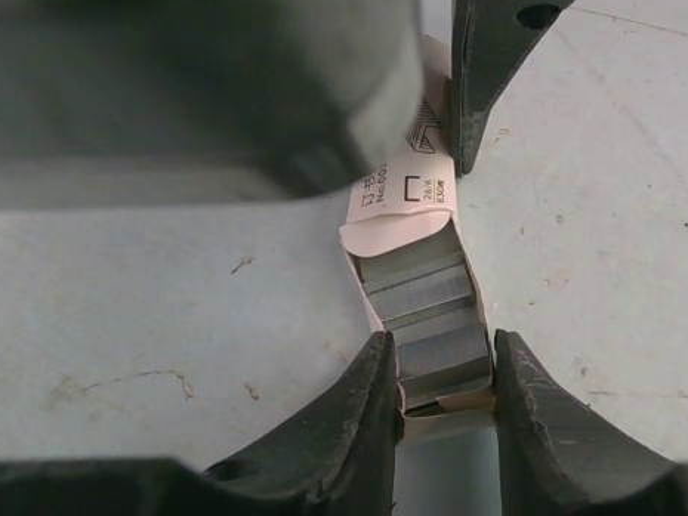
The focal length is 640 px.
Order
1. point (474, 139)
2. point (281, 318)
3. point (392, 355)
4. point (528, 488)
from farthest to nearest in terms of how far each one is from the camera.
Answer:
point (281, 318)
point (474, 139)
point (392, 355)
point (528, 488)

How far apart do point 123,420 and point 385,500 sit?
0.088 metres

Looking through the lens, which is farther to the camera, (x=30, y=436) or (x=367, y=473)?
(x=30, y=436)

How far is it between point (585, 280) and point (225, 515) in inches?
5.23

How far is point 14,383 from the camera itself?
0.188 meters

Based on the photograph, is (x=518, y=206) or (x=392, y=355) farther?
(x=518, y=206)

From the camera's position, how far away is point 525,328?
0.156 m

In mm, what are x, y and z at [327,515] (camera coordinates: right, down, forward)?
(-1, 27, 67)

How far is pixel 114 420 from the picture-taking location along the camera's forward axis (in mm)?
175

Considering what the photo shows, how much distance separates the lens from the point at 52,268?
8.01 inches

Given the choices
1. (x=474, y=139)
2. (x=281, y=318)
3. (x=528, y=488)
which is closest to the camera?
(x=528, y=488)

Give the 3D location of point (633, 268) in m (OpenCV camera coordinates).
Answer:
(0.075, 0.003, 0.155)

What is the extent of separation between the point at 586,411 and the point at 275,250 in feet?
0.370

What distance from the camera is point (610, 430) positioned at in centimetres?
8.3

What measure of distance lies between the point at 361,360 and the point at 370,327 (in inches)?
1.67

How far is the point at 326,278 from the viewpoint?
178mm

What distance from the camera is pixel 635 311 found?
0.150m

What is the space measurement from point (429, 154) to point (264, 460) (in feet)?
0.344

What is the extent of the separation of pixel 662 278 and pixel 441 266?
5.7 centimetres

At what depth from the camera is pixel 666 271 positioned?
0.152 metres

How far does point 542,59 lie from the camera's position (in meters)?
0.193

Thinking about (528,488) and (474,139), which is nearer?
(528,488)

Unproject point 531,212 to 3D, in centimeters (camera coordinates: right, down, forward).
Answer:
(5.2, -1.3, 17.0)
